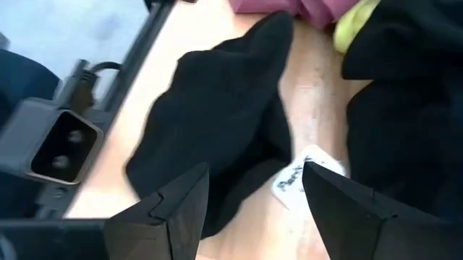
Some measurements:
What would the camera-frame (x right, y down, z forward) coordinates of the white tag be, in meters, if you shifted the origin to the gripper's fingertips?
(0.029, 0.022, 0.063)

